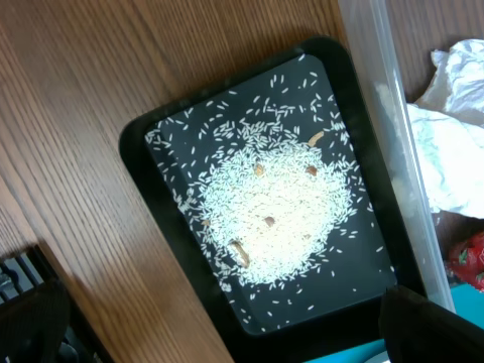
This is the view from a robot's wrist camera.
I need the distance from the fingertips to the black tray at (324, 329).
0.286 metres.

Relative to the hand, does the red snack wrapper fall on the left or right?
Going by the photo, right.

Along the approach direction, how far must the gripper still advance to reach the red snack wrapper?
Approximately 0.145 metres.

